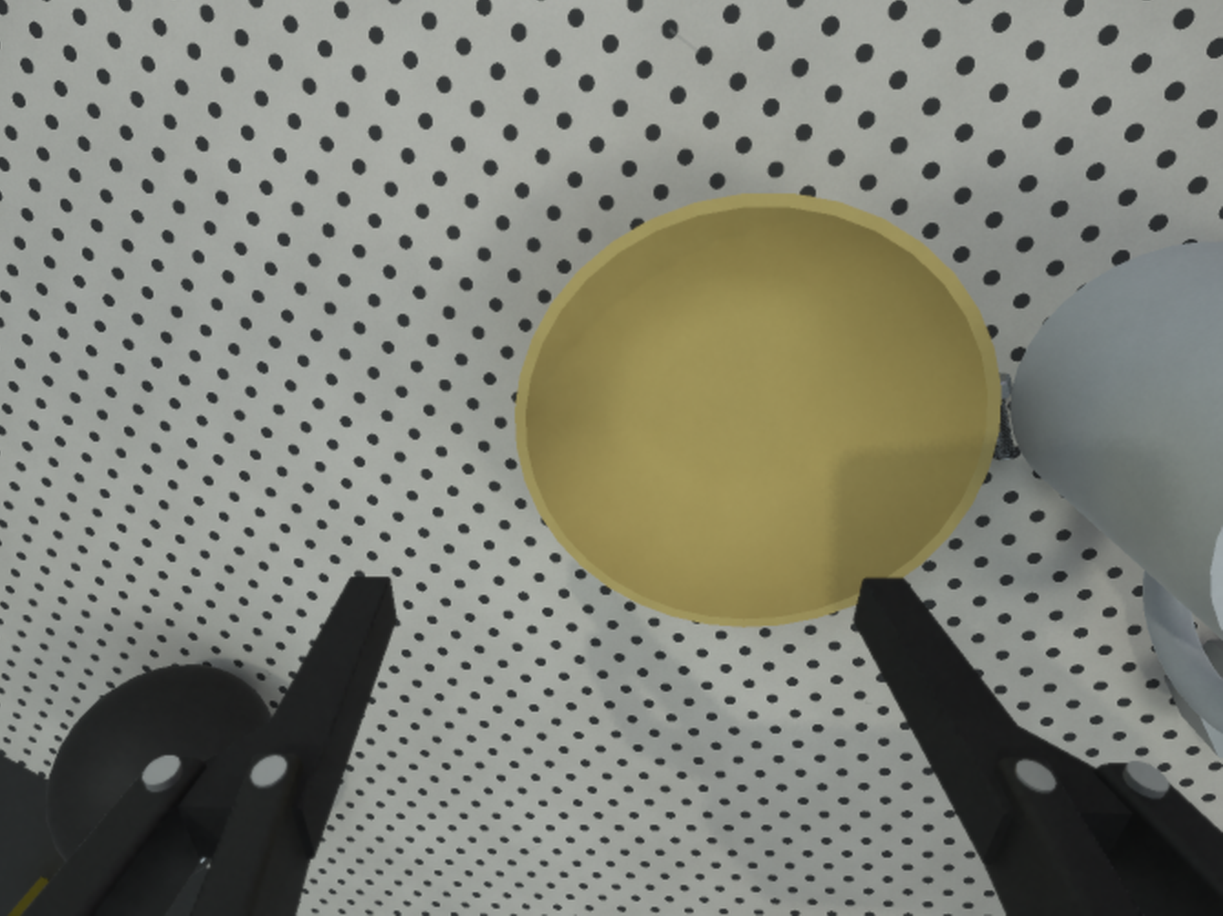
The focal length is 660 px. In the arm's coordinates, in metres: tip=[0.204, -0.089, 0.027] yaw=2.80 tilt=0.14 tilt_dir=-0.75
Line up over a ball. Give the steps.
Ball: at (141, 734)
Going straight down, the gripper lands at: (639, 441)
Gap right in the image ≈ -0.163 m
Gap up in the image ≈ -0.098 m
Image right, in the arm's axes = (cos(yaw), sin(yaw)) = (cos(2.80), sin(2.80)) = (-0.942, 0.335)
Image up, in the arm's axes = (-sin(yaw), cos(yaw)) = (-0.335, -0.942)
Move = gap right * image right + gap up * image up = -0.163 * (-0.942, 0.335) + (-0.098) * (-0.335, -0.942) = (0.186, 0.038) m
New position = tip + move = (0.204, -0.089) + (0.186, 0.038) = (0.390, -0.051) m
Distance to move = sqrt(0.186^2 + 0.038^2) = 0.190 m
Lined up before moving (within 0.02 m)? 0.190 >= 0.02, so no
